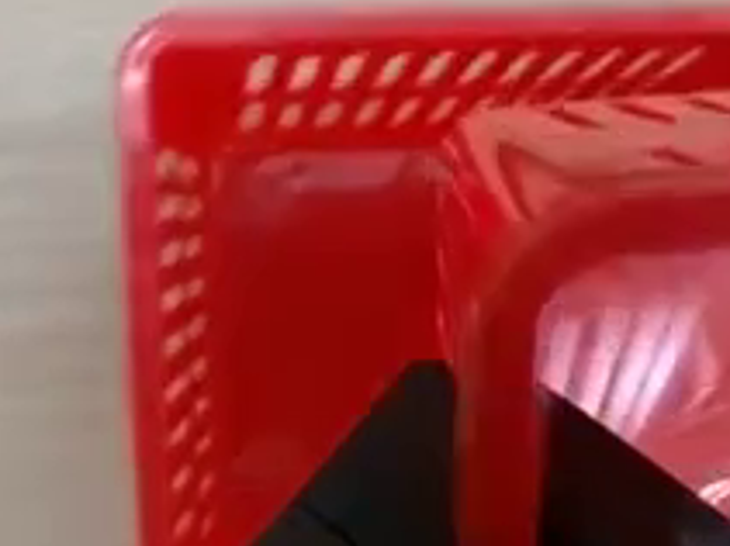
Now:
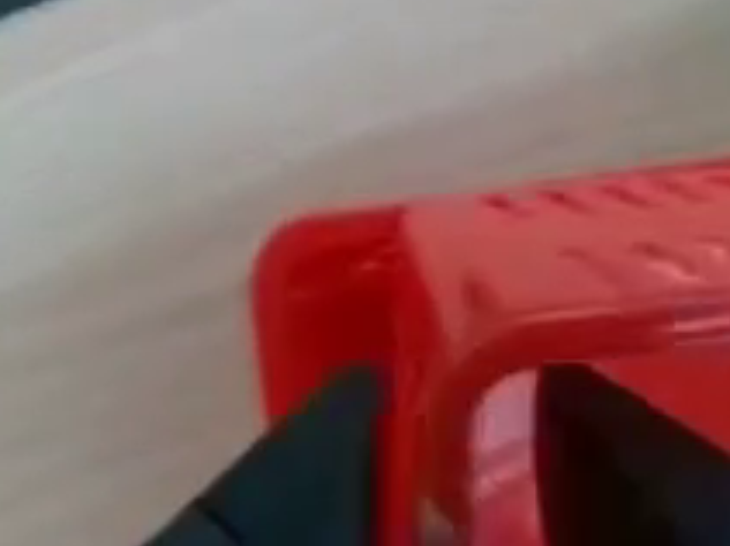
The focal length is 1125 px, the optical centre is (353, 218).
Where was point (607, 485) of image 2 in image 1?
on the gripper
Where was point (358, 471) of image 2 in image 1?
on the gripper
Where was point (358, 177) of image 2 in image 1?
hidden
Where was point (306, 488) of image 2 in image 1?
on the gripper
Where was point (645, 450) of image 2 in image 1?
on the gripper
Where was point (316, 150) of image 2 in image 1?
hidden
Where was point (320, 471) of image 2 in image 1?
on the gripper
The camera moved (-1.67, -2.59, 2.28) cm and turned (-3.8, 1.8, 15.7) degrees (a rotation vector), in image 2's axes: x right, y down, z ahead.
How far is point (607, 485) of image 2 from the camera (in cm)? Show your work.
In image 1: it moves with the camera, so can't triangulate
Depth ≈ 8.1 cm
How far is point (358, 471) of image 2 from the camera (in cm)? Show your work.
In image 1: it moves with the camera, so can't triangulate
Depth ≈ 8.1 cm
